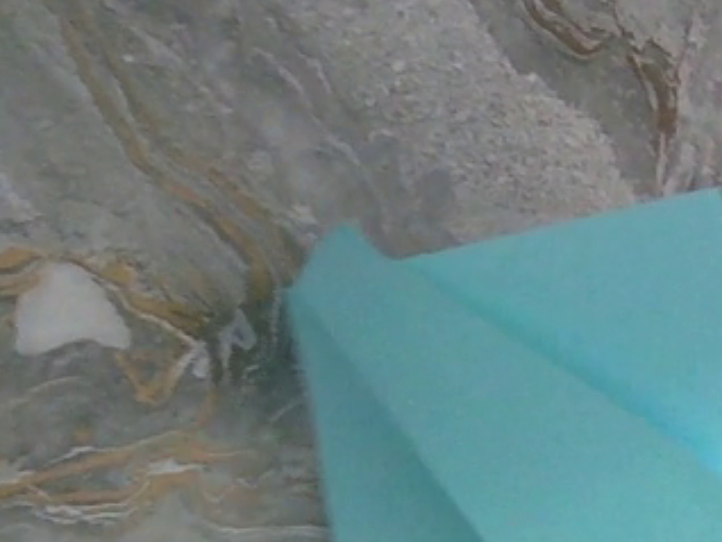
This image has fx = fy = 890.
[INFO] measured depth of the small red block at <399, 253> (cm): no small red block visible
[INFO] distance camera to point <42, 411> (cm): 17.4
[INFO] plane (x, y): <564, 479>
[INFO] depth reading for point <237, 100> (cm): 20.3
